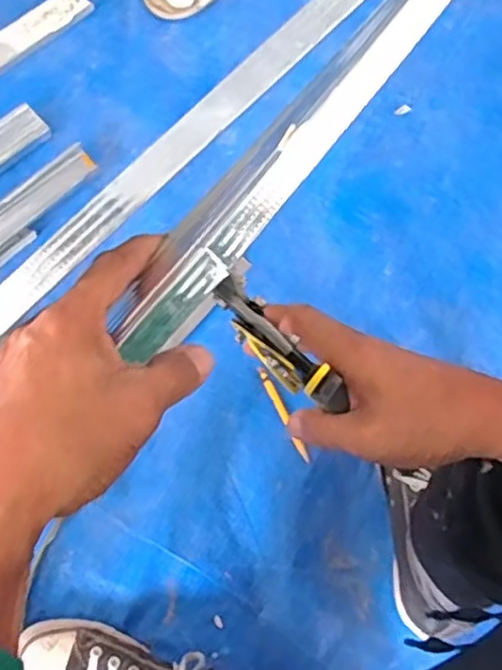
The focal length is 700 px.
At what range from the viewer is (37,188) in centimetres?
84.3

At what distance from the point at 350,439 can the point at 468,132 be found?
26.33 inches

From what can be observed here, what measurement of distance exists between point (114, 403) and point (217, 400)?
48.7cm

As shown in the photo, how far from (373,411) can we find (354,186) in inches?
20.92

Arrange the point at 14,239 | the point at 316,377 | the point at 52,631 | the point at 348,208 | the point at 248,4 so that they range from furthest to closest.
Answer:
1. the point at 248,4
2. the point at 348,208
3. the point at 14,239
4. the point at 52,631
5. the point at 316,377

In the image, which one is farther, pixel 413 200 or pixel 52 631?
pixel 413 200

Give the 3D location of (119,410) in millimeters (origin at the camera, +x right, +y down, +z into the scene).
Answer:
(-58, 33, 304)

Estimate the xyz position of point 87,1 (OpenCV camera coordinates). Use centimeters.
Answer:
(-23.8, -48.7, 98.1)

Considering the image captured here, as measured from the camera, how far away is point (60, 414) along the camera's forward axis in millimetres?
284

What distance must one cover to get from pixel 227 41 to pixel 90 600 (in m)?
0.745

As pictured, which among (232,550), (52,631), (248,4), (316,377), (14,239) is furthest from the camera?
(248,4)

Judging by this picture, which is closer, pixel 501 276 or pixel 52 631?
pixel 52 631

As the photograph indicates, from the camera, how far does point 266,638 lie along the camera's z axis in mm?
713

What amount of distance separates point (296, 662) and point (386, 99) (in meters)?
0.716

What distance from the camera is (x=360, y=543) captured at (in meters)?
0.760

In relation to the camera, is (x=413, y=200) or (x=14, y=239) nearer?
(x=14, y=239)

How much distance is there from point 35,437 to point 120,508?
1.632 ft

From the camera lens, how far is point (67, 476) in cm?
27.8

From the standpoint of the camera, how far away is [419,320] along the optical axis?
85.7 cm

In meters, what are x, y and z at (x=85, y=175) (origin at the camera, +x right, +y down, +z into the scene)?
(-0.209, -0.201, 0.856)

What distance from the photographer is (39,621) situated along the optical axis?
2.238ft

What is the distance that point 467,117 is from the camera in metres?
0.983

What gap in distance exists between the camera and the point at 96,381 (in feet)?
1.000
